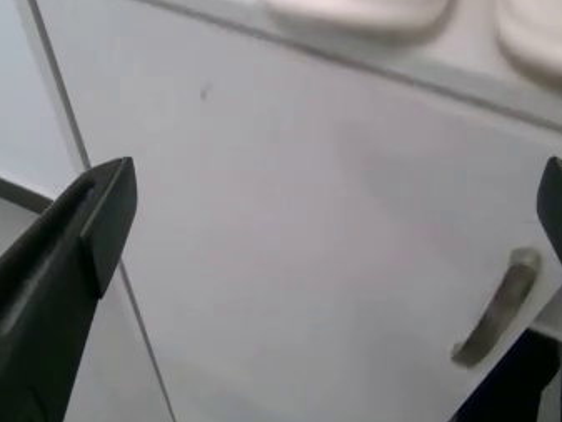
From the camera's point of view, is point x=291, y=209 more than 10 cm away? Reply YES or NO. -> YES
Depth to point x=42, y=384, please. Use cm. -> Point x=42, y=384 sits about 8.6 cm away.
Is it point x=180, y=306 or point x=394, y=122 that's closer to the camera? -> Point x=394, y=122 is the nearer one.
